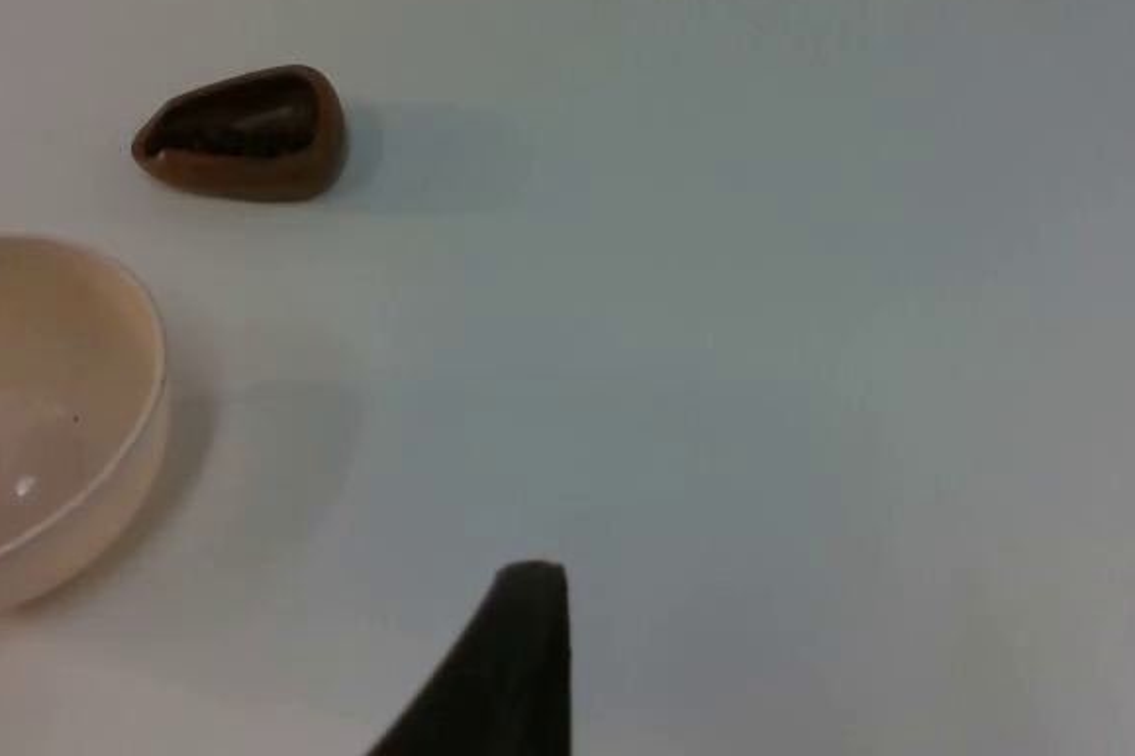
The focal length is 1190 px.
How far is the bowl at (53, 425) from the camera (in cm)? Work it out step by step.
Physical span ~ 11.5 cm
Edges: (82, 247), (82, 568)
Apparent span = 568 - 247 = 321 px
Distance from the camera = focal length * physical span / apparent span = 1190 * 11.5 / 321 = 42.6 cm
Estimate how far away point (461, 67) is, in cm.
61.1
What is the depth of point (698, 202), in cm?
54.2
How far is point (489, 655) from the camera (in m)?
0.10
